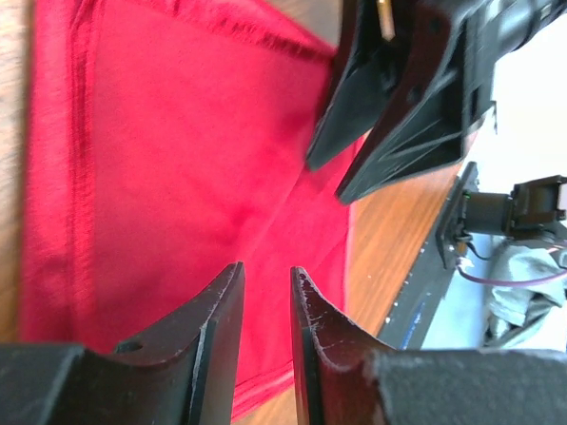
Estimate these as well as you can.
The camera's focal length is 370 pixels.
Taking 300 millimeters as the threshold, is point column 34, row 137 beyond it from the camera? Answer yes or no. No
Distance from camera to point column 517, row 8: does it exceed 100 millimeters? Answer yes or no. Yes
How far does the camera sit from point column 152, row 299? Answer in millimeters. No need to be exact. The camera is 172 millimeters from point column 152, row 299.
Find how much deeper point column 329, row 106 is than point column 97, row 73 in this image. Answer in millimeters. No need to be exact. It's 87 millimeters deeper.
Between point column 279, row 88 and point column 97, row 73, how far is it? Answer in millimeters. No need to be exact. It comes to 111 millimeters.
